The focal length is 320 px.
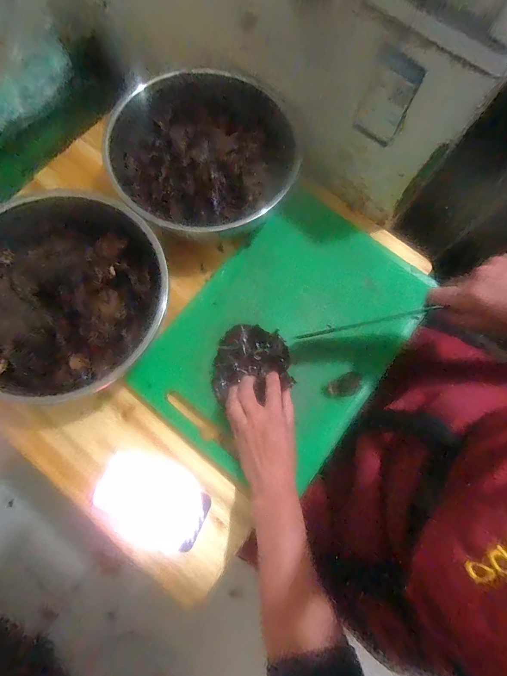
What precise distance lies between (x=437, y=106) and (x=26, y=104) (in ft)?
2.392

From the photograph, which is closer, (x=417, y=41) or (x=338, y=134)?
(x=417, y=41)

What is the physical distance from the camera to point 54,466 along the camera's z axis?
485 millimetres

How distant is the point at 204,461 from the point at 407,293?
43.5cm

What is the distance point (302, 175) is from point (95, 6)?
56.5 centimetres

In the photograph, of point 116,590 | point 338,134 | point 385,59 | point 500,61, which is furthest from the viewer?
point 116,590

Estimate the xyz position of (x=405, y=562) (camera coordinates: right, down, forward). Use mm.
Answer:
(165, 244, 348)

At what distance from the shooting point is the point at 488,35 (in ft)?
1.036

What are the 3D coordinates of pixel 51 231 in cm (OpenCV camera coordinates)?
(-29.1, -15.2, 46.0)

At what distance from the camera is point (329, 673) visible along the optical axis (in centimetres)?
30.7

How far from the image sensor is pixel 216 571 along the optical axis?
1.513 ft

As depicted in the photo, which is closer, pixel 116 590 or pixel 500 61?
pixel 500 61

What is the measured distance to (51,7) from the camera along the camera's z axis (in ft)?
2.264

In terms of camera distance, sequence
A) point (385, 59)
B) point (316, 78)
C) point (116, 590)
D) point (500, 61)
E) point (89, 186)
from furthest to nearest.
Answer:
point (116, 590) → point (89, 186) → point (316, 78) → point (385, 59) → point (500, 61)

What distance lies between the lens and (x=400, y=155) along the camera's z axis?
477mm

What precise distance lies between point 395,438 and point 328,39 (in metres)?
0.524

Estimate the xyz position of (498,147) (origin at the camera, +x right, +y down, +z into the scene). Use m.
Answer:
(0.354, -0.276, 0.464)

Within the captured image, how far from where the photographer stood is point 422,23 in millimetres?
338

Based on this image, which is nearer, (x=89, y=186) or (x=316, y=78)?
(x=316, y=78)

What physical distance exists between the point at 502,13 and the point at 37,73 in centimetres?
74.6

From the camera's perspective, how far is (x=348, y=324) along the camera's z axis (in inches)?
21.32

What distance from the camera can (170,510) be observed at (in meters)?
0.484

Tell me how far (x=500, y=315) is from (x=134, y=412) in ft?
1.661
